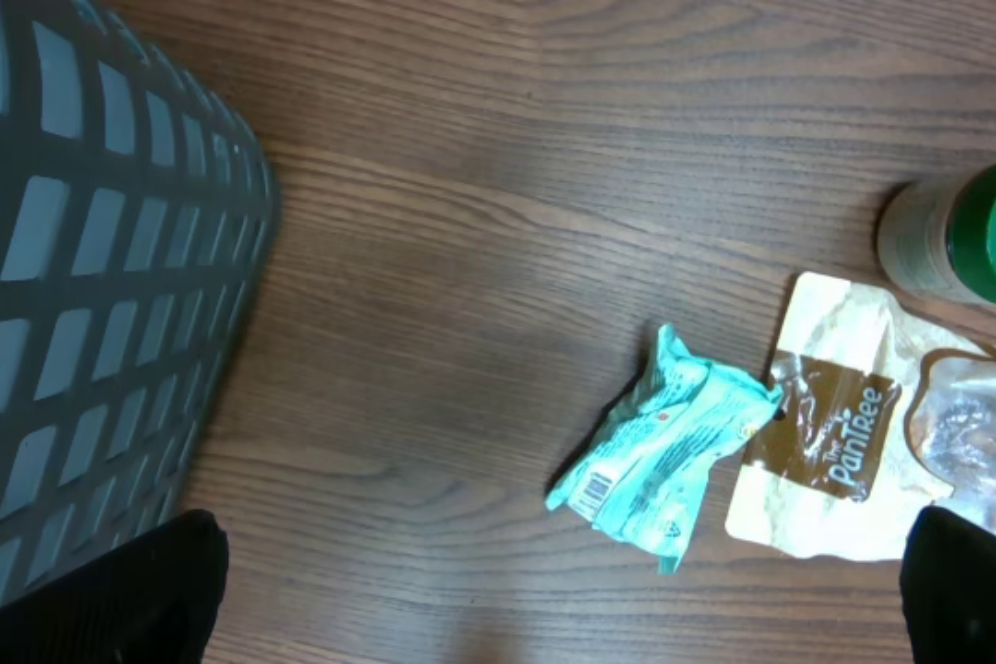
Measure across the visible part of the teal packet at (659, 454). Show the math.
Actual size ≈ 11.2 cm
Endpoints: (609, 536), (717, 364)
Size in the image = √((717 - 609)² + (536 - 364)²) = 203 px
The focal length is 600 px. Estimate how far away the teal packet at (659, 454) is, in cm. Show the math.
Distance from the camera = focal length · actual size / size in the image = 600 · 11.2 / 203 = 33.1 cm
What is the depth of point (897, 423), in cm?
32.5
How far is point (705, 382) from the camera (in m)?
0.30
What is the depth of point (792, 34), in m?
0.32
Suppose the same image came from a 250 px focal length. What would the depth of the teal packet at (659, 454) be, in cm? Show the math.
Distance from the camera = focal length · actual size / size in the image = 250 · 11.2 / 203 = 13.8 cm
